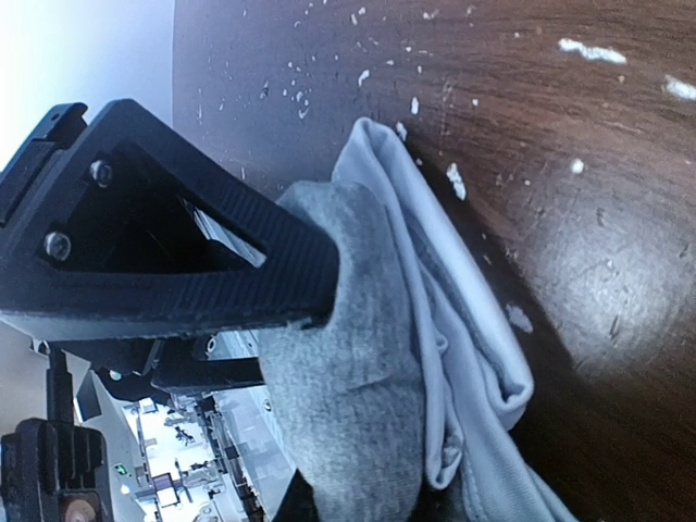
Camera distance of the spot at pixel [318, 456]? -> 6.3 centimeters
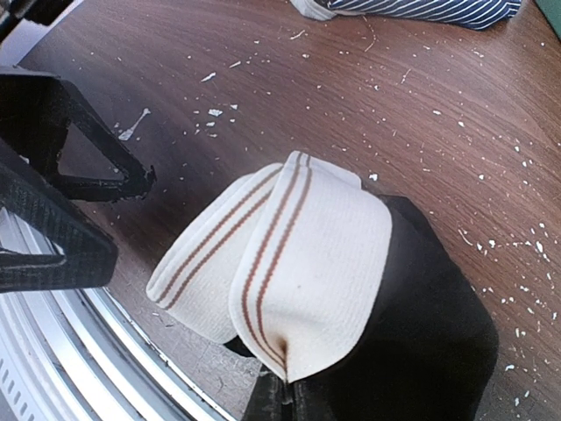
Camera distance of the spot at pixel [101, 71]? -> 23.4 centimeters
